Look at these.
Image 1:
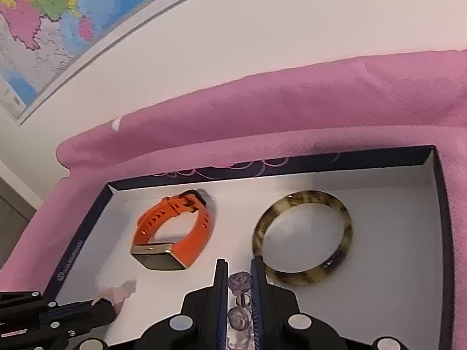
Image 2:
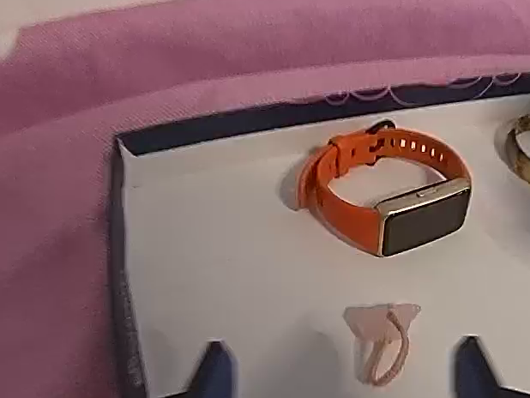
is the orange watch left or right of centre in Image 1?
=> left
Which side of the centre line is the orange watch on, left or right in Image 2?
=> right
